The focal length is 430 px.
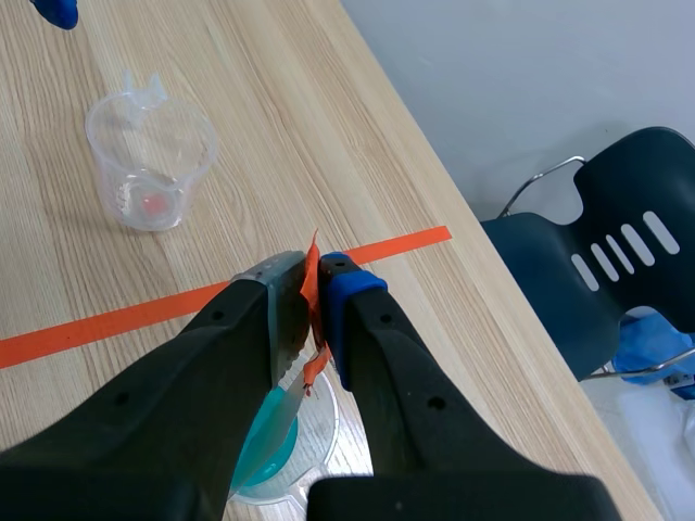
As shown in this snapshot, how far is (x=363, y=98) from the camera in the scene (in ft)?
1.950

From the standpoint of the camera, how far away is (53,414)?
0.944 feet

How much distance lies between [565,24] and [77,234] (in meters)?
0.890

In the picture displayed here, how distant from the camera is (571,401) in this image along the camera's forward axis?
0.507 m

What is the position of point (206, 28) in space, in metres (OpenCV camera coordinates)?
(-0.183, -0.286, 0.523)

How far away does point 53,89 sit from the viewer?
39.7 centimetres

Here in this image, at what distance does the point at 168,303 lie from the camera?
354 millimetres

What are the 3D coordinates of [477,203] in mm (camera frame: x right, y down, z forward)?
(370, -164, 1278)

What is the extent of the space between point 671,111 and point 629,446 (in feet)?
4.303

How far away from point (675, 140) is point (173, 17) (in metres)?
0.987

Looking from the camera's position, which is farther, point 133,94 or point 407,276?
point 407,276

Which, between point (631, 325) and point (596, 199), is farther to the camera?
point (631, 325)

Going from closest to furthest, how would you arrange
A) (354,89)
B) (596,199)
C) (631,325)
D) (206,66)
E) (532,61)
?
1. (206,66)
2. (354,89)
3. (532,61)
4. (596,199)
5. (631,325)

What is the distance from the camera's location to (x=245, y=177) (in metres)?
0.447

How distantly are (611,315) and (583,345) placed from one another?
0.553ft

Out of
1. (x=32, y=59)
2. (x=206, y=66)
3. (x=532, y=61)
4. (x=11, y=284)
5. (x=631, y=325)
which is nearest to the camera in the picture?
(x=11, y=284)

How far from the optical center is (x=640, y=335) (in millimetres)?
1647

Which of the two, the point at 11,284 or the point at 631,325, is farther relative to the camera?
the point at 631,325

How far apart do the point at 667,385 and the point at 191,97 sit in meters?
2.264

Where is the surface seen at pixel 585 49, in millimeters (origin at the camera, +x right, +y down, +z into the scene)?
(462, -417, 836)

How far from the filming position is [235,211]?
0.423 metres

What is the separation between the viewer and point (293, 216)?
17.79 inches

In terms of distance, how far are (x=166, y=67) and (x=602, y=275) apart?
43.90 inches
